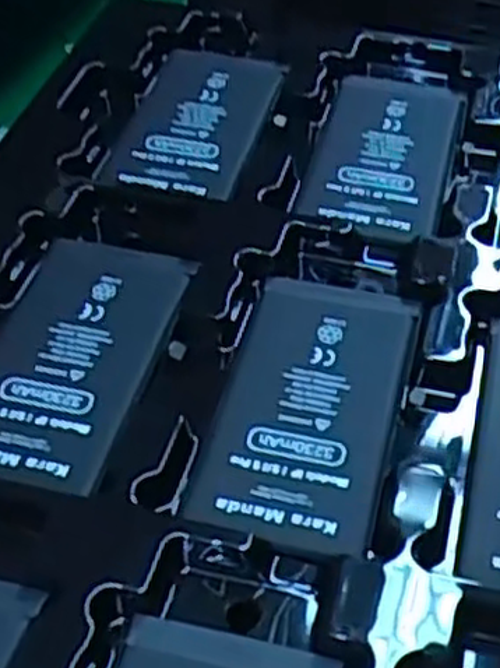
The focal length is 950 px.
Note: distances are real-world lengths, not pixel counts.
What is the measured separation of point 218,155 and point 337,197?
4.2 cm

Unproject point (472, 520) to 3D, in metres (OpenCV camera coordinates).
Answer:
(0.051, 0.042, 0.211)

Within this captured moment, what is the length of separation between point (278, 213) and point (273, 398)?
0.220 ft

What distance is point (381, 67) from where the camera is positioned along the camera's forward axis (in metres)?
0.35

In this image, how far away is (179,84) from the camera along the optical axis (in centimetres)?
33.8

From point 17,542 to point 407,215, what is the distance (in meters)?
0.15

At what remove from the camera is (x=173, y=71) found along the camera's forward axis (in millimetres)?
345

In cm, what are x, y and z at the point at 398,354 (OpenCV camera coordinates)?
(3.9, 0.5, 24.6)

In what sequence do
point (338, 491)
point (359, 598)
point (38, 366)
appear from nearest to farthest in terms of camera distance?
point (359, 598) < point (338, 491) < point (38, 366)

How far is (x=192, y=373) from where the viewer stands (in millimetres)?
243

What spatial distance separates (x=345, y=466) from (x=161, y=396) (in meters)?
0.05

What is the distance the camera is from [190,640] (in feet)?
0.62

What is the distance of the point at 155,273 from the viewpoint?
0.27 metres

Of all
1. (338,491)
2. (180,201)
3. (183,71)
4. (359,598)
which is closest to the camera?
(359,598)

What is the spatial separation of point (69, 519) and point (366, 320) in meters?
0.10

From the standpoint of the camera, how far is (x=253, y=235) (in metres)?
0.27

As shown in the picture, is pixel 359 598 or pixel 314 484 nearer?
pixel 359 598

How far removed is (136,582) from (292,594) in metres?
0.03

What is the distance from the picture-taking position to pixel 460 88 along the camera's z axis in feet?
1.09

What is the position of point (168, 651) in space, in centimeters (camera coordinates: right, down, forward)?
(-1.6, 6.4, 18.8)

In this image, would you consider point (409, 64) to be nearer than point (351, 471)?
No

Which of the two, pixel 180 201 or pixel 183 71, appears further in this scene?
pixel 183 71

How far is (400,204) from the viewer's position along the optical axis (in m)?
0.29
